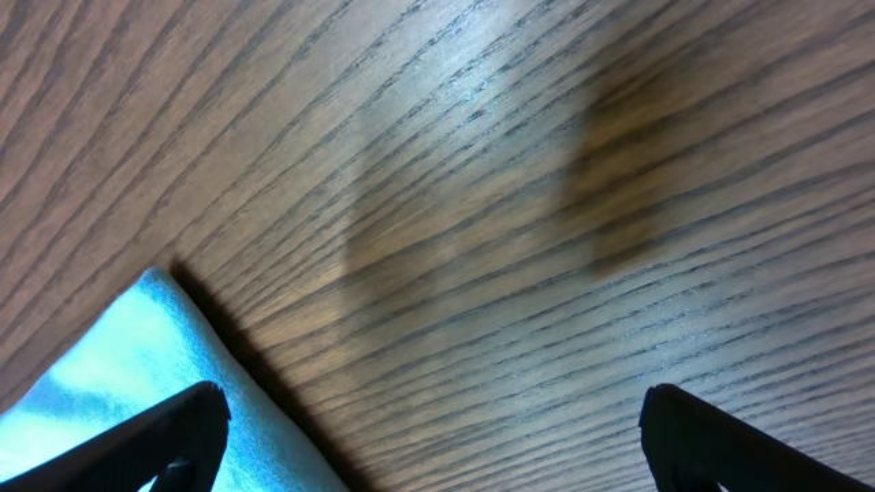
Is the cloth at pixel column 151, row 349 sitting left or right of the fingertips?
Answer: Hmm, left.
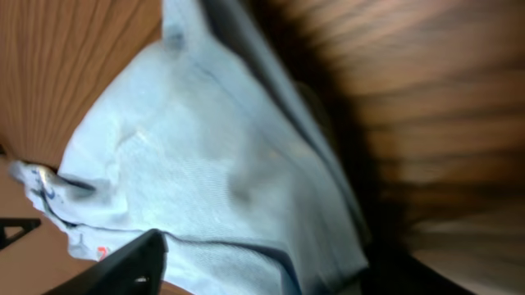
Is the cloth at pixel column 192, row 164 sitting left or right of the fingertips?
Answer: Hmm, left.
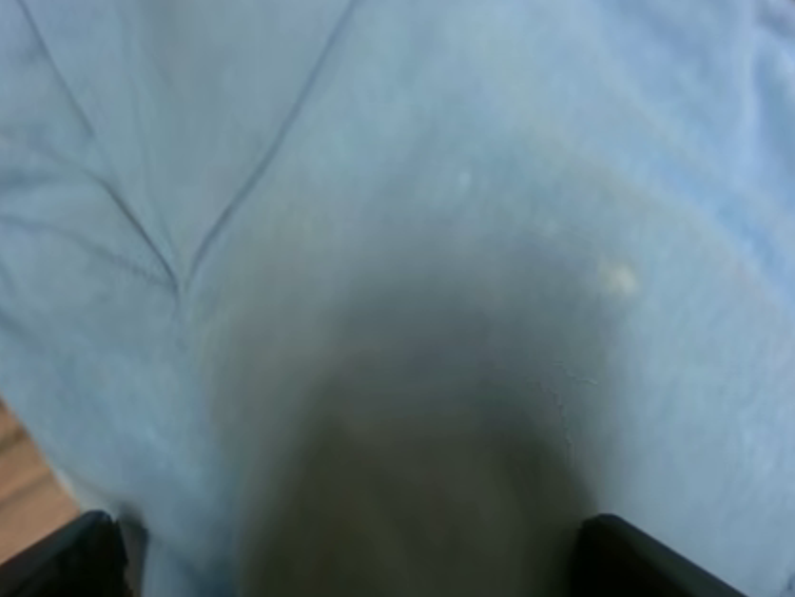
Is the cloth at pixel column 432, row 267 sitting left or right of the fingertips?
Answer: Hmm, right.
